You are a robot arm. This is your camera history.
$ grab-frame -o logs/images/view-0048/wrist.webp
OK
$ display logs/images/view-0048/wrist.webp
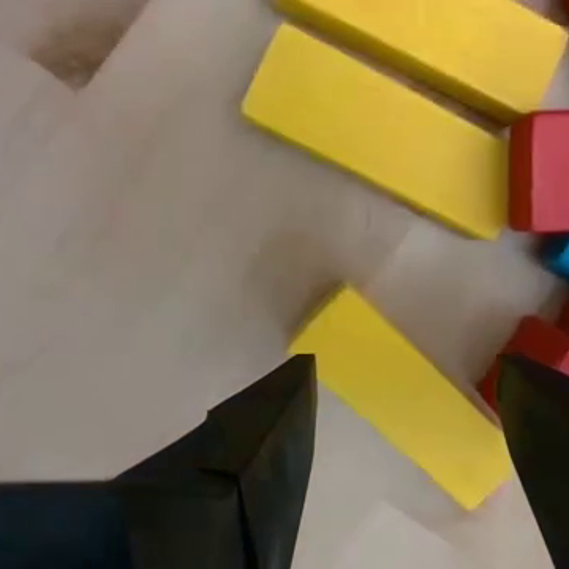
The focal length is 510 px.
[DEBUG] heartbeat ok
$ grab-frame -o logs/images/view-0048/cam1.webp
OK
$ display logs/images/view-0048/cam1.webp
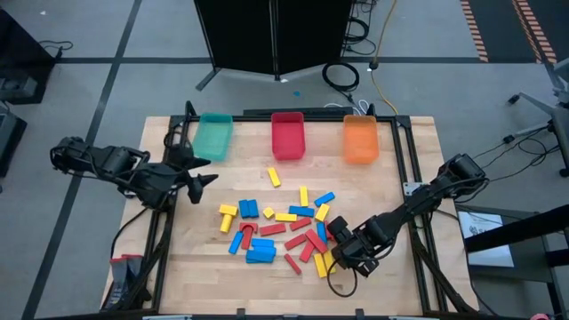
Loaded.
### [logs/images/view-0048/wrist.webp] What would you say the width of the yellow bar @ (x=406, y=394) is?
24mm

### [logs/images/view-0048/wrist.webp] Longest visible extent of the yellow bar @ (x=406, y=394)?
74mm

